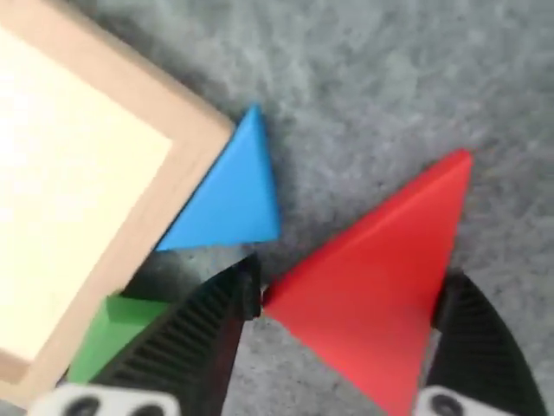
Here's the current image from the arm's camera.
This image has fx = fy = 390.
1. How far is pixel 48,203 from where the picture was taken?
10.9 cm
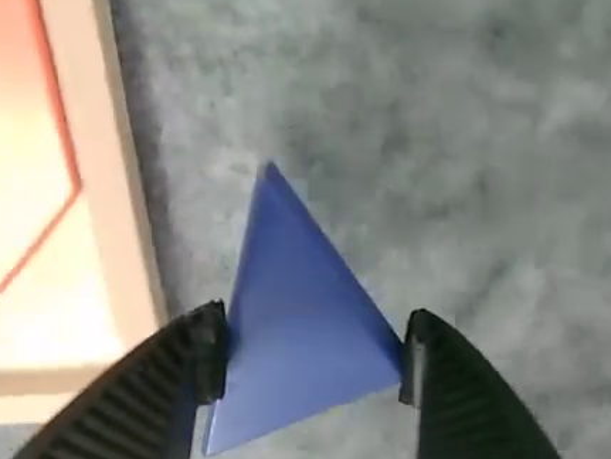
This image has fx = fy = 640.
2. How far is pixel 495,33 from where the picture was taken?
12.5 cm
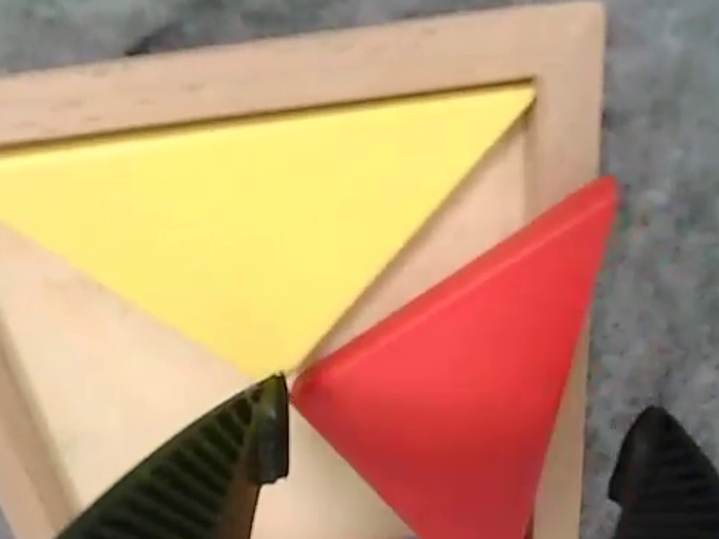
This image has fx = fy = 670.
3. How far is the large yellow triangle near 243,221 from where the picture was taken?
11.9 cm
